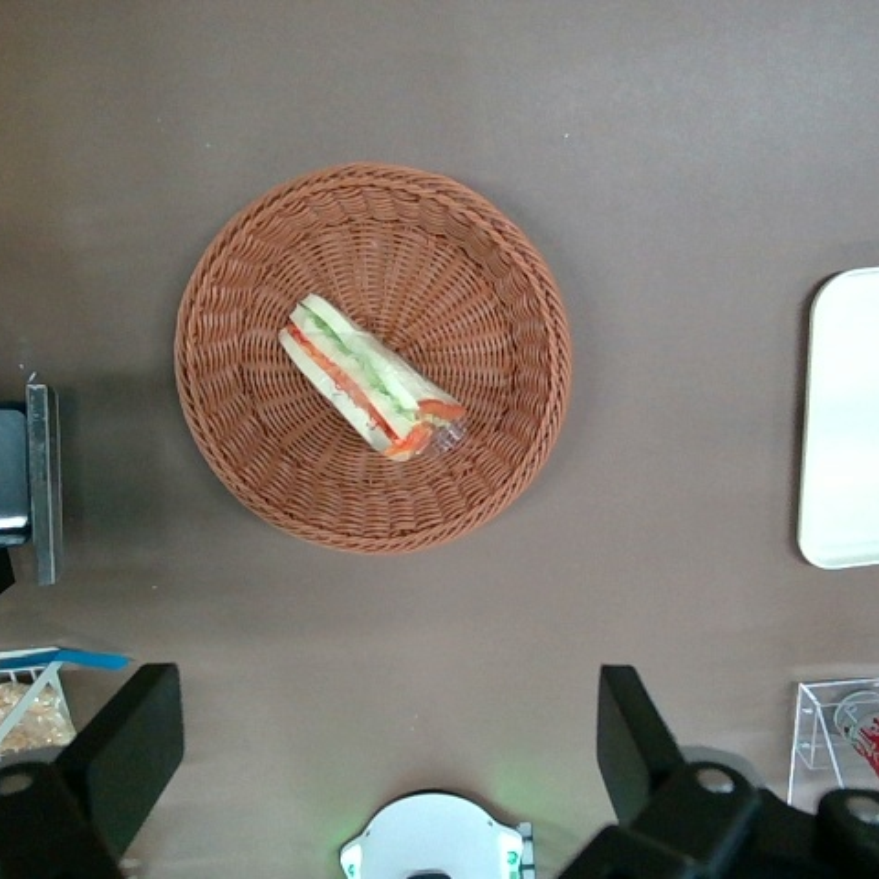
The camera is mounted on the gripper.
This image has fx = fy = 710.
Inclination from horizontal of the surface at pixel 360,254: 2°
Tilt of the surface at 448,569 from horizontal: 0°
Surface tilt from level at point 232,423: 57°
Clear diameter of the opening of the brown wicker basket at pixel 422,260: 0.273 m
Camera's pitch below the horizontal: 72°
